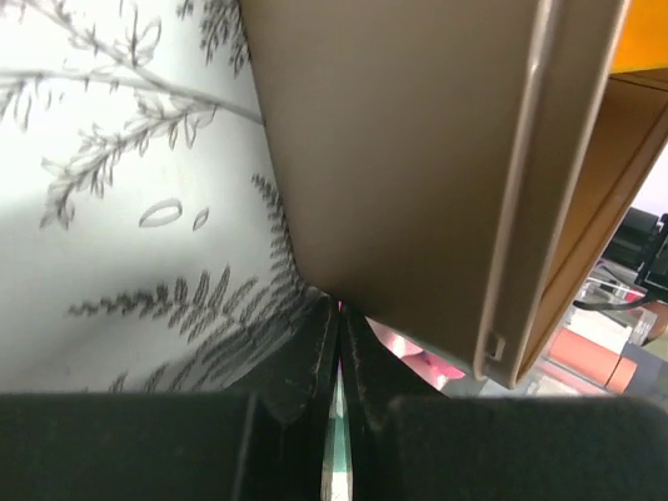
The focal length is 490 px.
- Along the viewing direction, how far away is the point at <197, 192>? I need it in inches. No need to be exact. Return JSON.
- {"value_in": 4}
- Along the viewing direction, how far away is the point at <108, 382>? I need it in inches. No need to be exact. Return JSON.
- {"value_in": 4}
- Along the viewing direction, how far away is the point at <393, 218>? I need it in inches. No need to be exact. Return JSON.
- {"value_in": 4}
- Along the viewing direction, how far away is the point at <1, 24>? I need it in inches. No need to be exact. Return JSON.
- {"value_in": 2}
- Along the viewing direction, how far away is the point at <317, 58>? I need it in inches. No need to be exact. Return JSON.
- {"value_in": 3}
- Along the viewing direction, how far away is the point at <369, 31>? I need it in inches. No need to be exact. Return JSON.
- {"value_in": 3}
